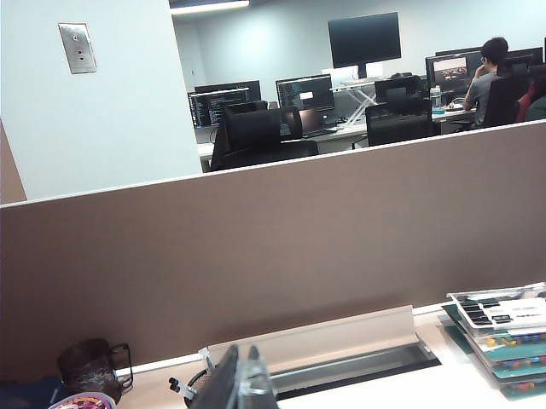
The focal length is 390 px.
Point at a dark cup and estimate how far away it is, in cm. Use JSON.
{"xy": [88, 365], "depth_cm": 60.5}
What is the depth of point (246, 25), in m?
5.124
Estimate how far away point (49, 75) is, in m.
1.730
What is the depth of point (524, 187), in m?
0.701
